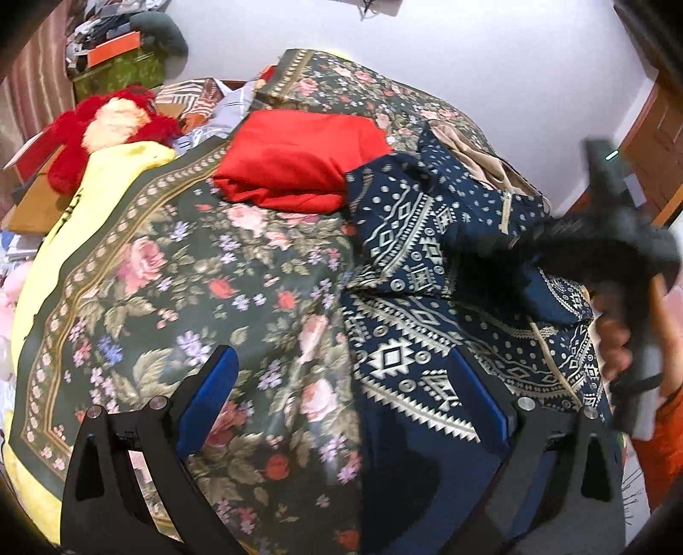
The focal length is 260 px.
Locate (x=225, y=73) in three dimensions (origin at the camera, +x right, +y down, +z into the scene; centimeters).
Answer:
(-65.8, -114.2, 104.4)

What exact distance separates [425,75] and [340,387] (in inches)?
60.53

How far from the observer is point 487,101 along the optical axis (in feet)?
3.688

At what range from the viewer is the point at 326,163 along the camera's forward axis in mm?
309

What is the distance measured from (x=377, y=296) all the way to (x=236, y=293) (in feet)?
0.431

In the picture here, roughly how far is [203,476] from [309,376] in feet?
0.409

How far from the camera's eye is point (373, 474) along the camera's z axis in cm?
14.1

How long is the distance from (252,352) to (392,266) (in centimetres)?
15.4

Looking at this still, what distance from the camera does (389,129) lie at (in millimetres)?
532

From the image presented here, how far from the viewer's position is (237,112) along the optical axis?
0.411 metres

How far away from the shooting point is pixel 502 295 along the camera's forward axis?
0.281 metres

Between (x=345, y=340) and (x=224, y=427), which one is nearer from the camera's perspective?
(x=224, y=427)

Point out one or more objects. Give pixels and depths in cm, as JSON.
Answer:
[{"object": "flowery cover", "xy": [179, 274], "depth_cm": 20.3}, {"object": "blue patterned robe", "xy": [409, 366], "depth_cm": 19.5}]

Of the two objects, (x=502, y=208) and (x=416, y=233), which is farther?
(x=502, y=208)

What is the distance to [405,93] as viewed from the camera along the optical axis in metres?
0.615

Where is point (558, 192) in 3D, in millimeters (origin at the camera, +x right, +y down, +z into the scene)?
(1827, -694, 1550)

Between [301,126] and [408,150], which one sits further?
[408,150]

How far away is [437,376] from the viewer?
0.613 ft
